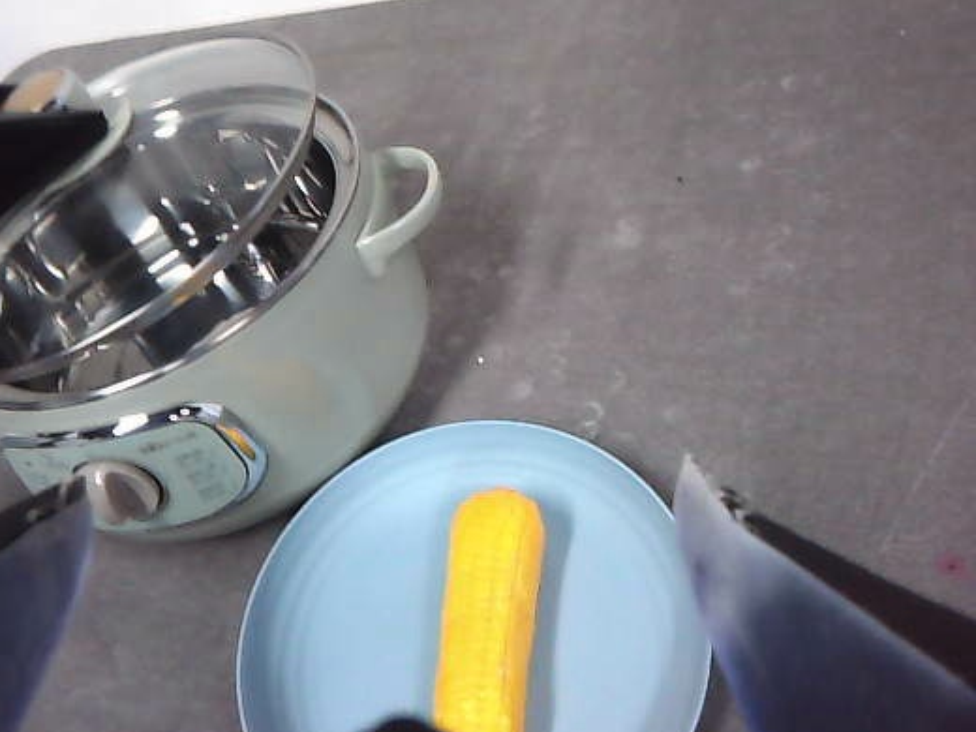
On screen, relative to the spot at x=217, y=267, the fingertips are lower.
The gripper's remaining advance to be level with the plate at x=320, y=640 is 196 millimetres.
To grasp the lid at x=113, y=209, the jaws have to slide left.
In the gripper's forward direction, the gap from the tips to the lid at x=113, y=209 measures 385 millimetres.
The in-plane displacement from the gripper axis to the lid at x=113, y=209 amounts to 165 millimetres left and 40 millimetres down.
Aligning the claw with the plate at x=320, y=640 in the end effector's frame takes 32 millimetres left and 198 millimetres down.
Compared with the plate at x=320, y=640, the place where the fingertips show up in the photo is higher.
